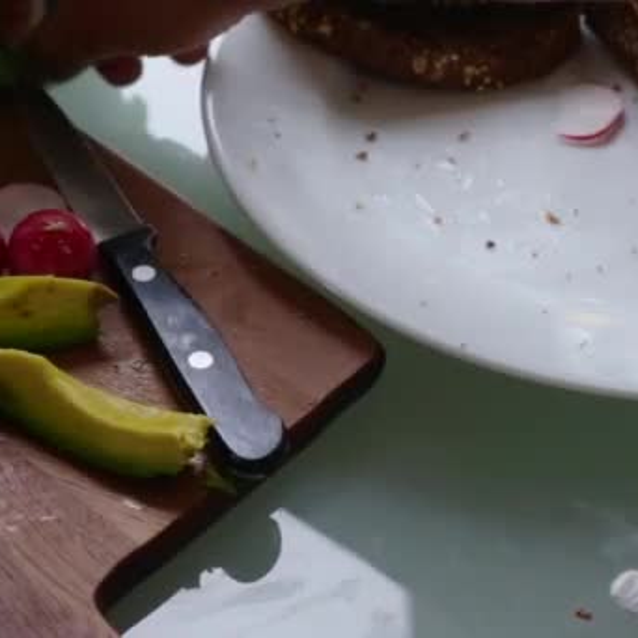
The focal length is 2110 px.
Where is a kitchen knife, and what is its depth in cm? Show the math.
Location: (155, 293)
Opposite edges: (25, 92), (267, 469)
Size in the image = √((267 − 25)² + (469 − 92)²) = 448 px
Actual size ≈ 15.6 cm
Depth = focal length × actual size / size in the image = 2110 × 15.6 / 448 = 73.5 cm
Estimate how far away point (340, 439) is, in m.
0.74
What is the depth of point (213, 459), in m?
0.69
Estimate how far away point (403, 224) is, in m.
0.79
